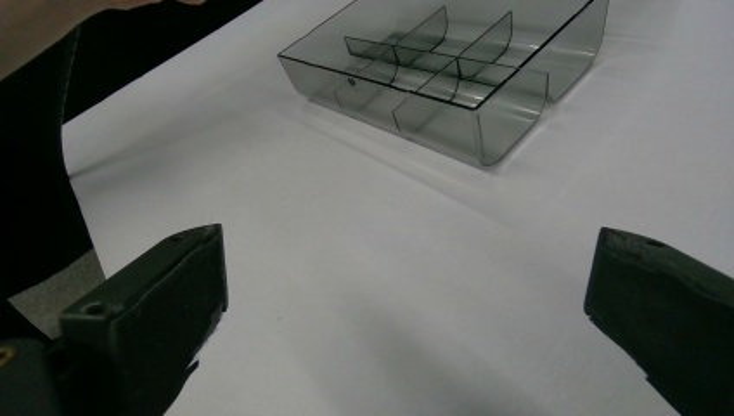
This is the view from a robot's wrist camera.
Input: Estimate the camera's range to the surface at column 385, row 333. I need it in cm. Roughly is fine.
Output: 17
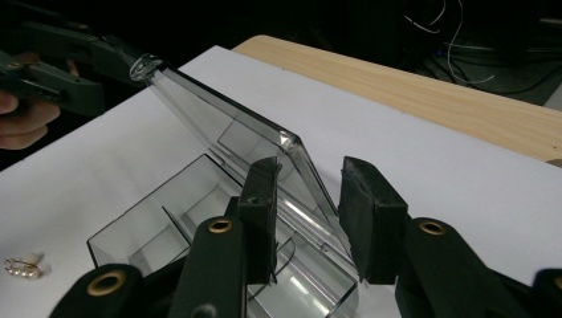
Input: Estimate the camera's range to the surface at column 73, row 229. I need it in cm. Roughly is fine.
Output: 32
